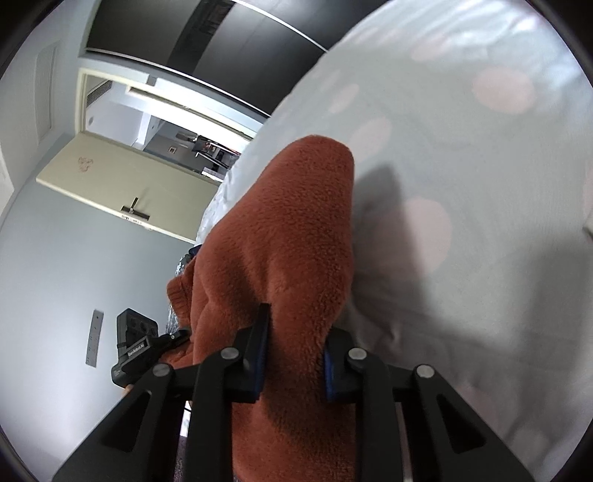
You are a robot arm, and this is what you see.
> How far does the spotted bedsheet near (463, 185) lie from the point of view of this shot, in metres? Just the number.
0.11
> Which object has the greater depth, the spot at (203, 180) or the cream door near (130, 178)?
spot at (203, 180)
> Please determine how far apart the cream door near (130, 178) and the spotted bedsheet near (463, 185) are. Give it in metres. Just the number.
2.30
